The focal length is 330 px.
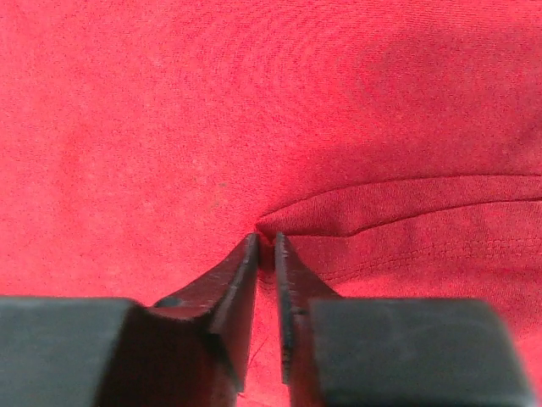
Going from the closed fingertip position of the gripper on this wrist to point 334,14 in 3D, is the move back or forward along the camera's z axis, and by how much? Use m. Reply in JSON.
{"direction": "back", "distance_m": 0.024}

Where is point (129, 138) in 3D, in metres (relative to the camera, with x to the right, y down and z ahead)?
(-0.064, -0.027, 0.143)

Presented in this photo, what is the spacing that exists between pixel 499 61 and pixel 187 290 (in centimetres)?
14.1

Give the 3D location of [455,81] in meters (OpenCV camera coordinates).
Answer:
(0.071, -0.048, 0.131)

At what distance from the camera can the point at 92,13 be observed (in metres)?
0.127

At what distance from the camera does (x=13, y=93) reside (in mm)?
138

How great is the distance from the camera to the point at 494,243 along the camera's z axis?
0.481 ft

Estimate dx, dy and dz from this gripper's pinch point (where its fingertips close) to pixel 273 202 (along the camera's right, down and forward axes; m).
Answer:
(0.004, -0.018, 0.001)

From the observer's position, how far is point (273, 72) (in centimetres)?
13.3

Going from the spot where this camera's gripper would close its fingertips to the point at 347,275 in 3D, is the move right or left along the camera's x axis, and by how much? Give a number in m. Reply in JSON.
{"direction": "right", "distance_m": 0.037}

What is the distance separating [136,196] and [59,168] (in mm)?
36

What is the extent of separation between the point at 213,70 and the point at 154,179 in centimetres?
5.4

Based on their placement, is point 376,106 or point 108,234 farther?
point 108,234

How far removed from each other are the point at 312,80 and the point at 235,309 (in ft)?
0.306

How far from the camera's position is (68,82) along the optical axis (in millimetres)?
136

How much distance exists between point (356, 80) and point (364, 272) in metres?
0.083

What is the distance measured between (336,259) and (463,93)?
3.41 inches

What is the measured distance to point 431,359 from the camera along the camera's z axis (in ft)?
0.098

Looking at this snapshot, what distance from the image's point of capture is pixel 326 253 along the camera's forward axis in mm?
150

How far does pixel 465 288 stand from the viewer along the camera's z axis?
0.155 metres

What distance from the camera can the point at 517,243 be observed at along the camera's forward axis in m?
0.147

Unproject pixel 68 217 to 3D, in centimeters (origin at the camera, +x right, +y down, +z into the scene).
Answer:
(-9.9, 0.7, 15.6)

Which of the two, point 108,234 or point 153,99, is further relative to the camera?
point 108,234

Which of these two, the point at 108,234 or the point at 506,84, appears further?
the point at 108,234

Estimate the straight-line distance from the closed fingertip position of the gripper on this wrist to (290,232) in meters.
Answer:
0.012
